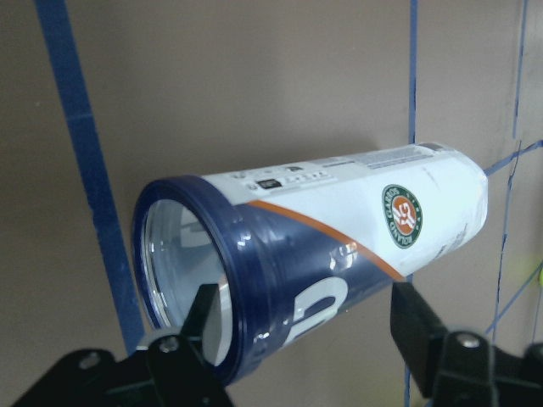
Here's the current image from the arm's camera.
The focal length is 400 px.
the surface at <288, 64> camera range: 21 cm.
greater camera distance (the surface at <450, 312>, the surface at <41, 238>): The surface at <450, 312>.
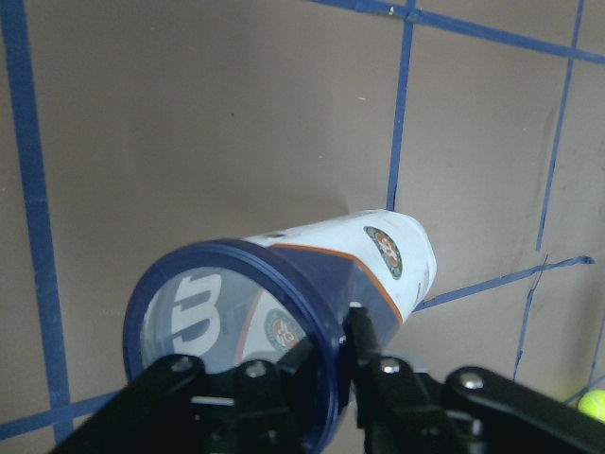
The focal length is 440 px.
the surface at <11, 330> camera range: 22 cm.
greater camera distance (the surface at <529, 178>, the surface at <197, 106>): The surface at <529, 178>.
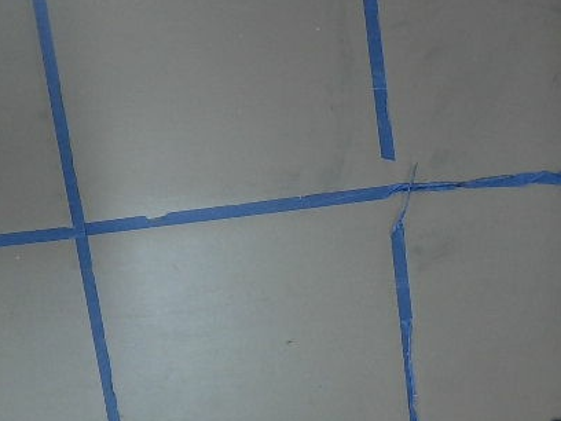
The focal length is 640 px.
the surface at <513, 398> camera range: 50 cm.
